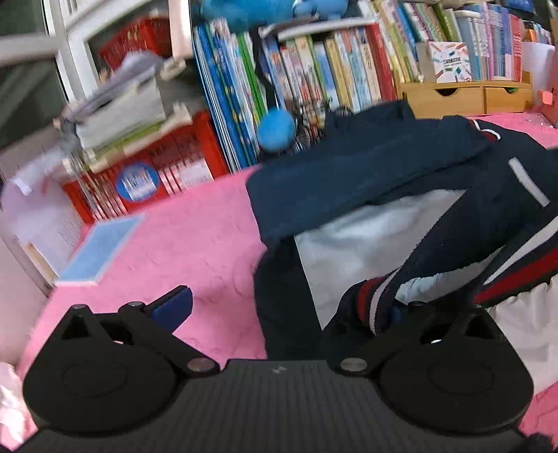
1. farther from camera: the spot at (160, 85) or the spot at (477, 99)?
the spot at (477, 99)
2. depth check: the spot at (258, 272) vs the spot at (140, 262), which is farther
the spot at (140, 262)
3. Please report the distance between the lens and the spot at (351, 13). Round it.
approx. 0.38m
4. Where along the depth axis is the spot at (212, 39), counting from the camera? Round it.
approx. 0.35m
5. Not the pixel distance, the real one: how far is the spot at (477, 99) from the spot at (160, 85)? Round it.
approx. 0.65m
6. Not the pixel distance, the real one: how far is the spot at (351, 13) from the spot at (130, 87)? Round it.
approx. 0.45m
